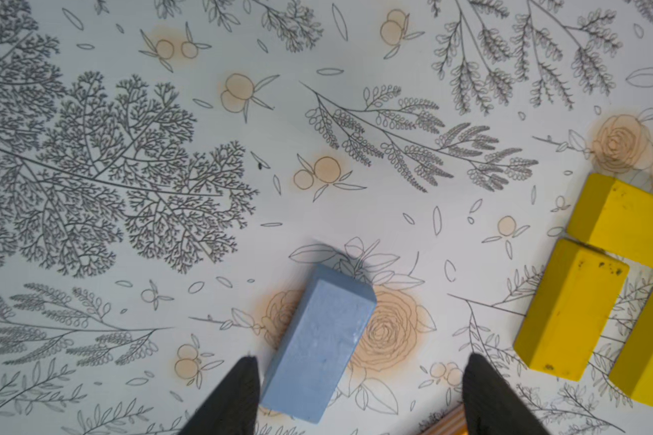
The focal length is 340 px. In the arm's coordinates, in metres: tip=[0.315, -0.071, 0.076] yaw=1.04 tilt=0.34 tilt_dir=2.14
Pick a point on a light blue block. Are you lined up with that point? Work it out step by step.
Light blue block: at (320, 342)
Where the gripper would land: (337, 288)
Error right in the image ~ -0.007 m
Error up in the image ~ -0.023 m
Image right, in the arm's axes = (cos(yaw), sin(yaw)) = (cos(1.04), sin(1.04)) = (0.506, 0.862)
Image up, in the arm's axes = (-sin(yaw), cos(yaw)) = (-0.862, 0.506)
Move = error right * image right + error up * image up = -0.007 * (0.506, 0.862) + (-0.023) * (-0.862, 0.506) = (0.016, -0.018) m
Target = tip + move = (0.315, -0.071) + (0.016, -0.018) = (0.331, -0.089) m
Length of the move = sqrt(0.016**2 + (-0.018)**2) = 0.024 m
Lined up (within 0.02 m)? 0.024 >= 0.02, so no
